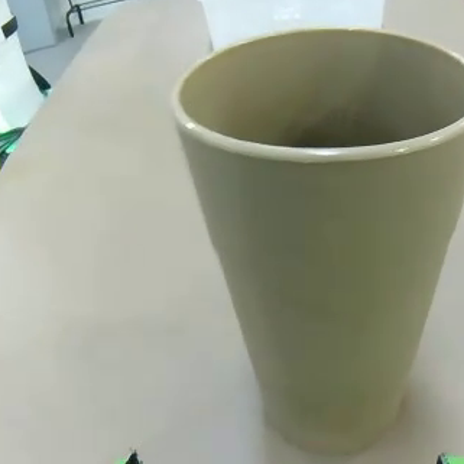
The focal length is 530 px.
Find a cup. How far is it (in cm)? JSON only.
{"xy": [333, 233], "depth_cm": 12.6}
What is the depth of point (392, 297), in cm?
15.2
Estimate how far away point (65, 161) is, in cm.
42.4
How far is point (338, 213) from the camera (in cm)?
12.1
